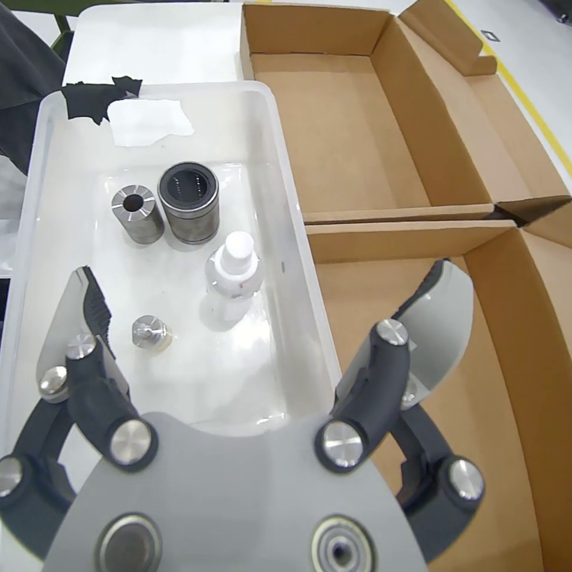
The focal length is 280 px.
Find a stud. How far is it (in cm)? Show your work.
Pixel: (149, 332)
Endpoints: (147, 350), (156, 317)
Size in the image = sqrt((156 - 147)^2 + (350 - 317)^2) = 34 px
Real size ≈ 2.6 cm
Depth = focal length * real size / size in the image = 280 * 2.6 / 34 = 21.4 cm
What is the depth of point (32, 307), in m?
0.18
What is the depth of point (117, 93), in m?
0.24
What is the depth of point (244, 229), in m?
0.30
